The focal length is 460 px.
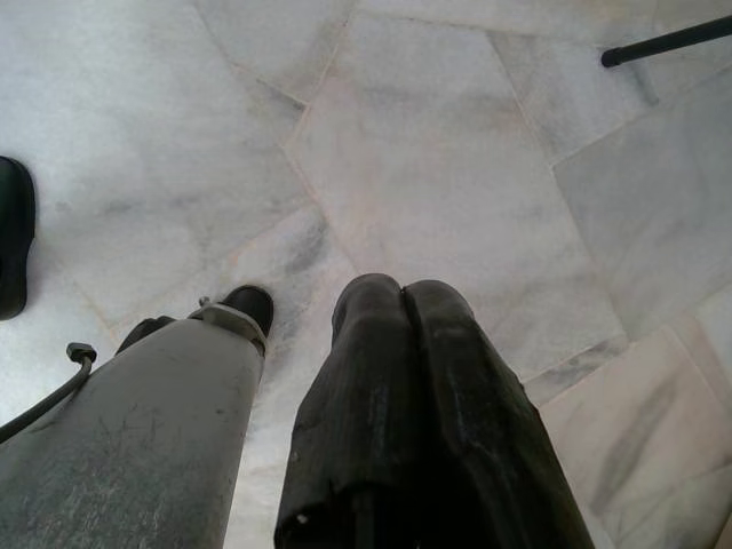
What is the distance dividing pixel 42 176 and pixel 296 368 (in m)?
0.394

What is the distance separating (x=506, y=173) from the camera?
0.657 meters

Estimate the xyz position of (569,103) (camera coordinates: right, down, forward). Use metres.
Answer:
(0.297, -0.244, 0.664)

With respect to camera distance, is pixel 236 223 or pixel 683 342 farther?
pixel 683 342

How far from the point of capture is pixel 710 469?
2.603ft

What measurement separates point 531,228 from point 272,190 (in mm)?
373

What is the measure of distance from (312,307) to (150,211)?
0.788ft

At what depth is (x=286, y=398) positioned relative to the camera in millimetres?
634

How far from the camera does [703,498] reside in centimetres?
80.1

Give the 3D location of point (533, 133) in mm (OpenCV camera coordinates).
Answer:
(244, -199, 659)

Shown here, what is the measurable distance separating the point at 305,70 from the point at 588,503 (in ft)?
2.605

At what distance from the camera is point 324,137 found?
1.990 feet

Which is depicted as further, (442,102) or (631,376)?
(631,376)

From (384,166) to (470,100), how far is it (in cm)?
15.4

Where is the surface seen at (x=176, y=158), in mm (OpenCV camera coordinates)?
(-235, -142, 579)

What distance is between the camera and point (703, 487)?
79.7 cm

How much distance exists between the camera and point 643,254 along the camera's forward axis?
71.1 centimetres

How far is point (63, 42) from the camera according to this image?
544mm

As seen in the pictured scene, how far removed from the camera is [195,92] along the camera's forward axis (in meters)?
0.574

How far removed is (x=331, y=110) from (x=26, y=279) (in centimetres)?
43.3

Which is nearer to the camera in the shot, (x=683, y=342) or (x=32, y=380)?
(x=32, y=380)
